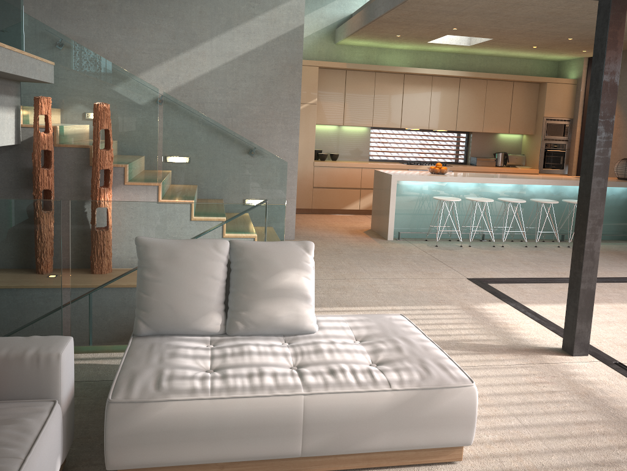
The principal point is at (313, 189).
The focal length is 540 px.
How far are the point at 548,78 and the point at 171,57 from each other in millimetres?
6762

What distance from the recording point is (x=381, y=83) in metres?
9.42

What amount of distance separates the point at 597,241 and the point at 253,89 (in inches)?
174

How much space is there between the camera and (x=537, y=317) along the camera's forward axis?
4.51 meters

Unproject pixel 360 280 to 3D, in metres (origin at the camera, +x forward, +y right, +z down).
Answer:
(5.37, 0.47, 0.90)

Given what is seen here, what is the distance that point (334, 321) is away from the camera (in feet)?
10.2

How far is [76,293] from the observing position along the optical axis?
3375mm

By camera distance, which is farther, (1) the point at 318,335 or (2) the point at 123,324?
(2) the point at 123,324

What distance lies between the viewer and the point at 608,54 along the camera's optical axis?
3.52 meters

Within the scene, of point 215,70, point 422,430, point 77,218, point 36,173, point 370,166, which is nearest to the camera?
point 422,430

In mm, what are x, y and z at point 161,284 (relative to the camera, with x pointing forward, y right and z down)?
(2739, -767, 479)

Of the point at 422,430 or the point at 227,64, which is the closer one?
the point at 422,430

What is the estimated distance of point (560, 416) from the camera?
2.94m

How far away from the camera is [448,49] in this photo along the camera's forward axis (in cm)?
961

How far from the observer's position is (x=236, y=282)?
9.38 ft

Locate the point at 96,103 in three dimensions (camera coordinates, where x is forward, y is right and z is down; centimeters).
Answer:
(501, -201, -80)

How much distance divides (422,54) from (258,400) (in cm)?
865

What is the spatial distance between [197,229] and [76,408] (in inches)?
47.5

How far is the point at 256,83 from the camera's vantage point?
680 centimetres

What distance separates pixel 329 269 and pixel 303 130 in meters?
3.80

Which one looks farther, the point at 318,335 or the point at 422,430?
the point at 318,335

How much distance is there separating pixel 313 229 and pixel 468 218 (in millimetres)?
2232

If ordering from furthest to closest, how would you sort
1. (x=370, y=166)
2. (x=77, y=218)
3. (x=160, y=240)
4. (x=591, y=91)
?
(x=370, y=166) → (x=591, y=91) → (x=77, y=218) → (x=160, y=240)
